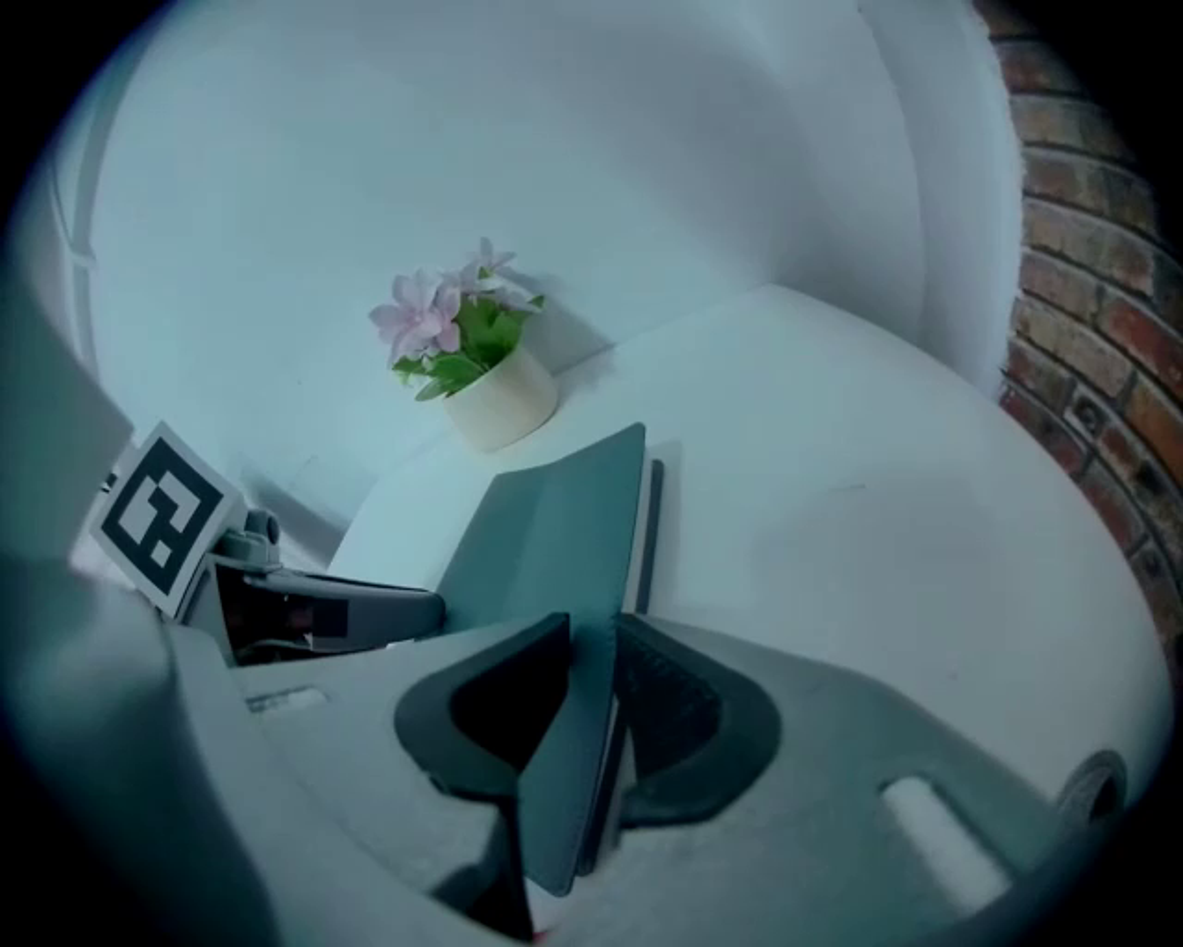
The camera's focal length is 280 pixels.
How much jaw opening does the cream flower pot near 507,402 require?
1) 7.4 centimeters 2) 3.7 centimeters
1) 7.4 centimeters
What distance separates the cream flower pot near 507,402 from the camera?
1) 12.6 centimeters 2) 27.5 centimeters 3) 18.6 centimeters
2) 27.5 centimeters
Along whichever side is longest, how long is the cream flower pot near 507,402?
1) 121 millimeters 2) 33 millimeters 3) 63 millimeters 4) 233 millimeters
1) 121 millimeters
